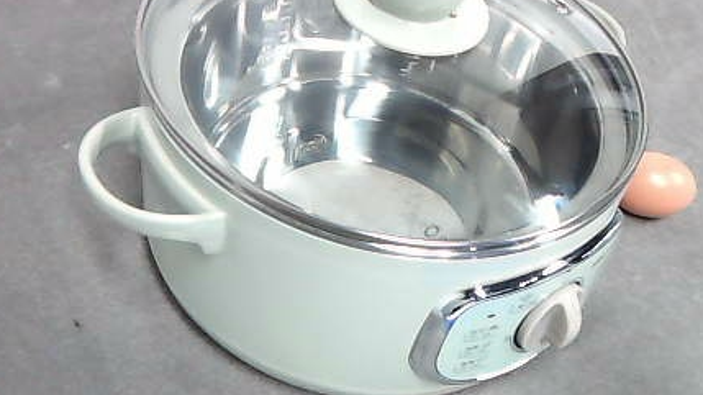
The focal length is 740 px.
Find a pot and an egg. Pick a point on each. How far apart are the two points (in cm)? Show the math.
Pot: pixel (384, 136), depth ≈ 46.7 cm
Egg: pixel (661, 187), depth ≈ 49.9 cm
Offset across the image ≈ 18.7 cm
Depth offset = 49.9 - 46.7 = 3.2 cm
Distance = √(offset across the image² + depth offset²) = √(18.7² + 3.2²) = 19.0 cm
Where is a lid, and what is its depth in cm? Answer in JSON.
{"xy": [399, 92], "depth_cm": 44.2}
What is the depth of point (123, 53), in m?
0.52
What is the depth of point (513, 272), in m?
0.31
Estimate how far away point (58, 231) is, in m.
0.43
